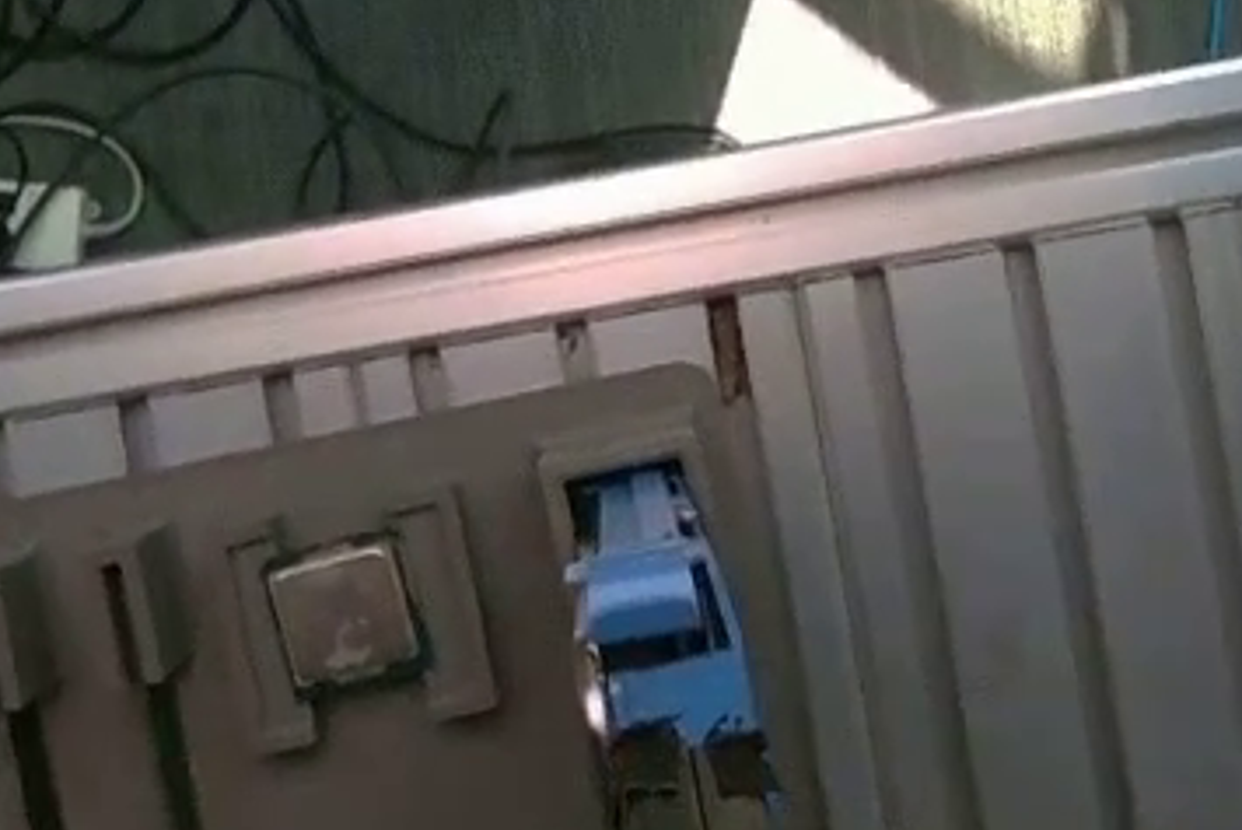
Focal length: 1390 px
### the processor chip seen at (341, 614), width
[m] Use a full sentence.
From the image, the width of the processor chip seen at (341, 614) is estimated at 0.034 meters.

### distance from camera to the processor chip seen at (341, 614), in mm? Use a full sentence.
The camera is separated from the processor chip seen at (341, 614) by 347 millimeters.

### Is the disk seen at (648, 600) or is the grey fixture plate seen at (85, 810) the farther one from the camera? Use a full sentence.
In this photo, of the disk seen at (648, 600) and the grey fixture plate seen at (85, 810), the more distant one is the grey fixture plate.

